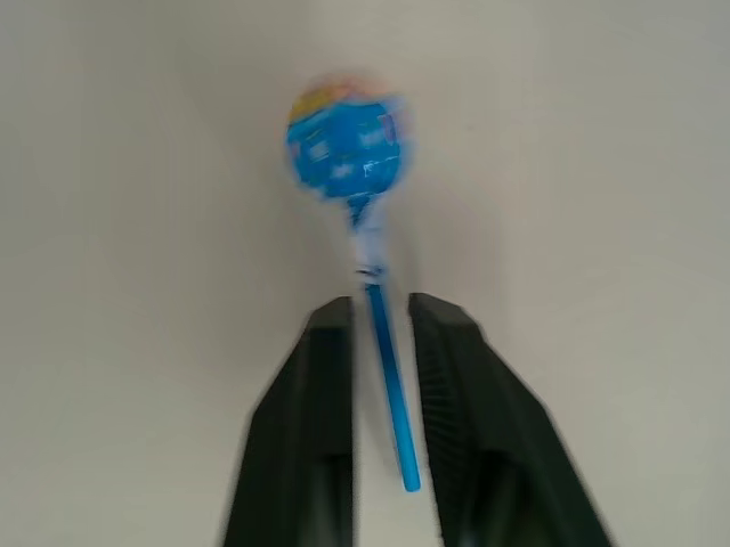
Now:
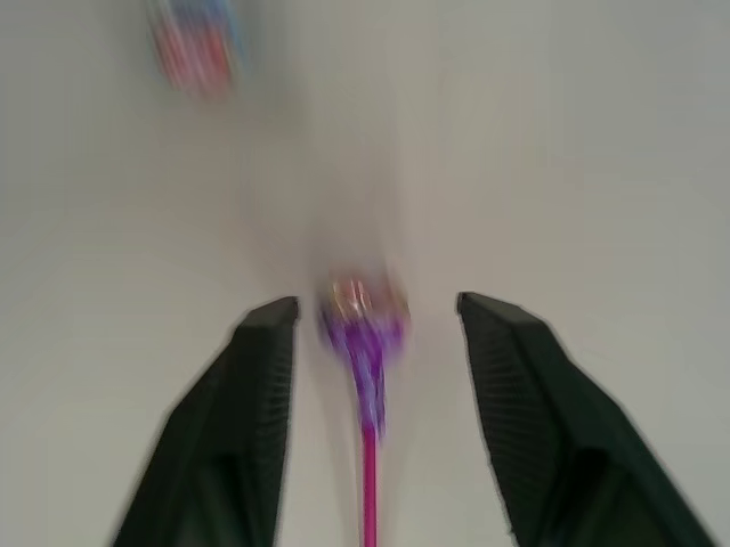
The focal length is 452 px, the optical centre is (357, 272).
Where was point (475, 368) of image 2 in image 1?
on the gripper
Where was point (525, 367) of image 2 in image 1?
on the gripper
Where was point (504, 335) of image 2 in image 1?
on the gripper
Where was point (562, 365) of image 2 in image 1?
on the gripper
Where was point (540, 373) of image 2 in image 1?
on the gripper
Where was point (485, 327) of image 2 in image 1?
on the gripper
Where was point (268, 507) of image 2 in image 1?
on the gripper
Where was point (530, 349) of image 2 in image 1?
on the gripper
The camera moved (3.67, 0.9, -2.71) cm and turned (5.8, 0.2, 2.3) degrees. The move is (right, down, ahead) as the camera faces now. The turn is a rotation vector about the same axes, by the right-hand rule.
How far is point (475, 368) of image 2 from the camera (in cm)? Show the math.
Match in image 1: it moves with the camera, so can't triangulate
Estimated depth ≈ 9.3 cm
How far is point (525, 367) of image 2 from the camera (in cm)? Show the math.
Match in image 1: it moves with the camera, so can't triangulate
Estimated depth ≈ 6.9 cm
